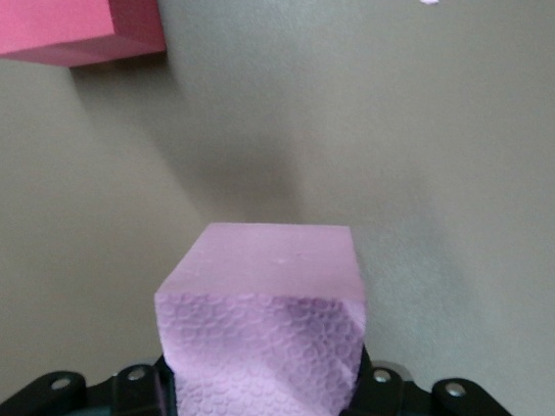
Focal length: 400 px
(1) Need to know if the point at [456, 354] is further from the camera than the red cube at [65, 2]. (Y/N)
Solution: Y
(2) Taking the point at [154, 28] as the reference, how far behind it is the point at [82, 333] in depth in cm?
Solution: 7.1cm
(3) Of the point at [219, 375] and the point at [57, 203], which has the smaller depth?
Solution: the point at [219, 375]
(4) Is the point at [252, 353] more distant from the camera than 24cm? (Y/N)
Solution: N
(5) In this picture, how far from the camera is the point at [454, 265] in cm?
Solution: 24.7cm
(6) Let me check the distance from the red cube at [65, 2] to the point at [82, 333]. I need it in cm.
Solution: 21.2cm
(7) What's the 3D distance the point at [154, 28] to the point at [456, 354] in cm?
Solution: 27.5cm
